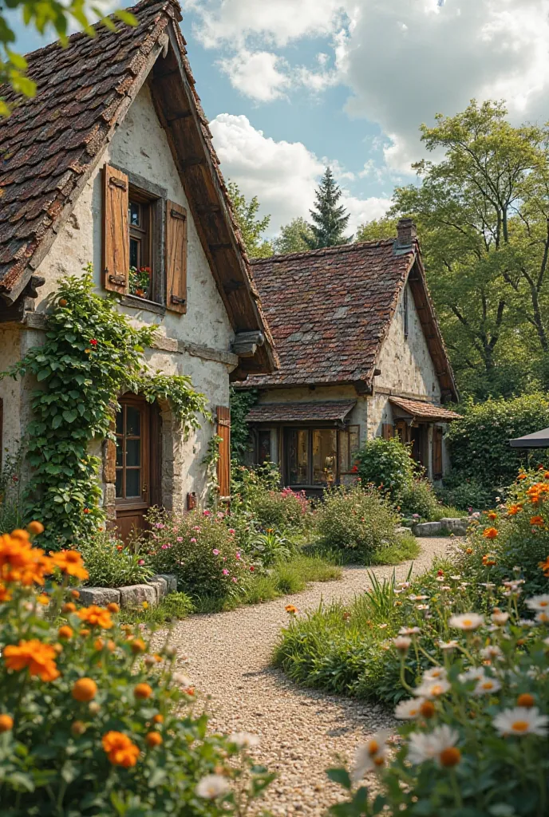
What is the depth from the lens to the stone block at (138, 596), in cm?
664.8
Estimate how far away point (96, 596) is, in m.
6.324
